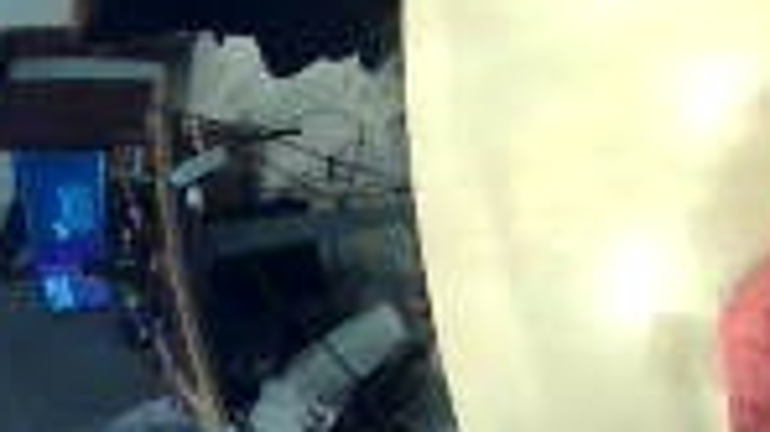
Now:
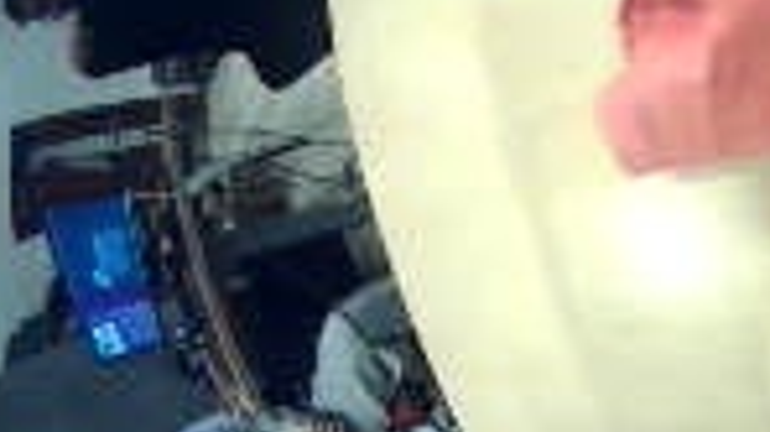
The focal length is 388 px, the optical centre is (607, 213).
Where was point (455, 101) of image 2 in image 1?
[562, 264]
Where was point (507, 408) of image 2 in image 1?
out of view
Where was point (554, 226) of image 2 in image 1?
[645, 402]
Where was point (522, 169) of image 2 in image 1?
[626, 350]
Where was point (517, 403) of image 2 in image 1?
out of view
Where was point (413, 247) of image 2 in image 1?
[476, 370]
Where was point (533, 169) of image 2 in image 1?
[637, 353]
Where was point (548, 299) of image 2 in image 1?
out of view
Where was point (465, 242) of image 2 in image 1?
[543, 387]
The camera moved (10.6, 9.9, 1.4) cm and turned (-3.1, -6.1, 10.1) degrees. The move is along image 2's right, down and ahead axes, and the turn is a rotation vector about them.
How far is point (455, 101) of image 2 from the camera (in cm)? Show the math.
Same point in image 1: (562, 264)
Lens distortion: too large to triangulate
Depth by eye ≈ 24.8 cm
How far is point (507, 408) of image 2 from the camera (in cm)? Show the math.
Same point in image 1: out of view, so can't triangulate
Depth by eye ≈ 29.6 cm
